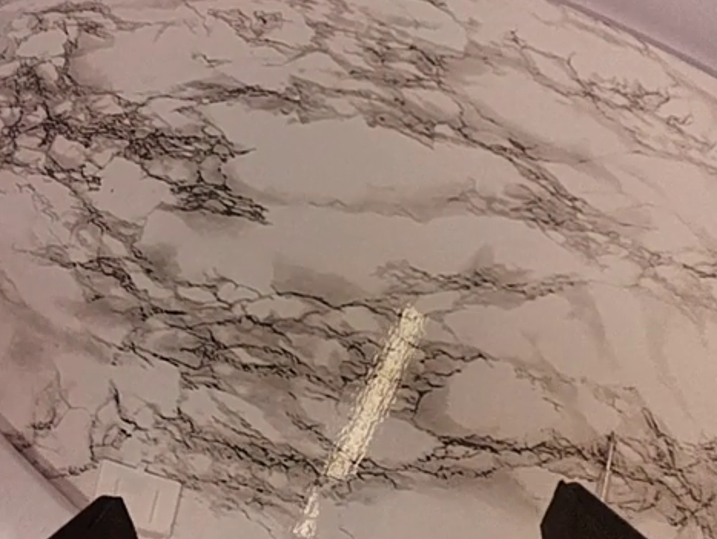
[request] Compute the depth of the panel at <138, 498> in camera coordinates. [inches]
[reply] about 9.6 inches
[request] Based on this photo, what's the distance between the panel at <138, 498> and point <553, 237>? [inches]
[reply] about 11.3 inches
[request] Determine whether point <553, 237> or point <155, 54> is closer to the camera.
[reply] point <553, 237>
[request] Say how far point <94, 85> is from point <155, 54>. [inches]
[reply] about 2.2 inches
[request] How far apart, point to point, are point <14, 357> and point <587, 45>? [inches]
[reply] about 19.5 inches
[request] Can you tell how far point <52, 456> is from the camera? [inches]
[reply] about 9.9 inches
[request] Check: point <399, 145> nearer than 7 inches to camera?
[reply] no
